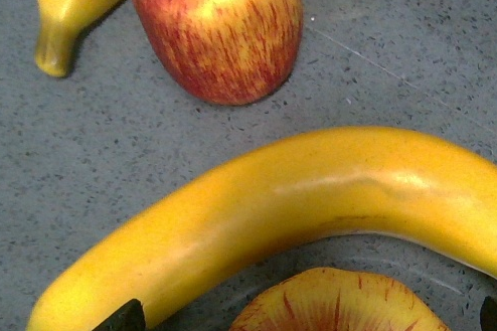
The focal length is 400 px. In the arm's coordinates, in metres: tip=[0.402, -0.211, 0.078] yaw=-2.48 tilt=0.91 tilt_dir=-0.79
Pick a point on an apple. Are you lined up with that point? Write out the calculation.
Apple: at (222, 29)
Where the gripper would land, going straight down: (303, 303)
Gap right in the image: about -0.028 m
Gap up in the image: about 0.099 m
Image right, in the arm's axes = (cos(yaw), sin(yaw)) = (cos(-2.48), sin(-2.48)) = (-0.789, -0.614)
Image up, in the arm's axes = (-sin(yaw), cos(yaw)) = (0.614, -0.789)
Move = gap right * image right + gap up * image up = -0.028 * (-0.789, -0.614) + 0.099 * (0.614, -0.789) = (0.083, -0.061) m
Goal = tip + move = (0.402, -0.211) + (0.083, -0.061) = (0.485, -0.272) m
Length of the move = sqrt(0.083^2 + (-0.061)^2) = 0.103 m
Lined up (within 0.02 m)? 0.103 >= 0.02, so no
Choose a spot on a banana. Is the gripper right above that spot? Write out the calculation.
Banana: at (410, 185)
Where the gripper would land, going straight down: (303, 303)
Gap right in the image: about 0.034 m
Gap up in the image: about 0.042 m
Image right, in the arm's axes = (cos(yaw), sin(yaw)) = (cos(-2.48), sin(-2.48)) = (-0.789, -0.614)
Image up, in the arm's axes = (-sin(yaw), cos(yaw)) = (0.614, -0.789)
Move = gap right * image right + gap up * image up = 0.034 * (-0.789, -0.614) + 0.042 * (0.614, -0.789) = (-0.001, -0.054) m
Goal = tip + move = (0.402, -0.211) + (-0.001, -0.054) = (0.401, -0.265) m
Length of the move = sqrt((-0.001)^2 + (-0.054)^2) = 0.054 m
Lined up (within 0.02 m)? 0.054 >= 0.02, so no
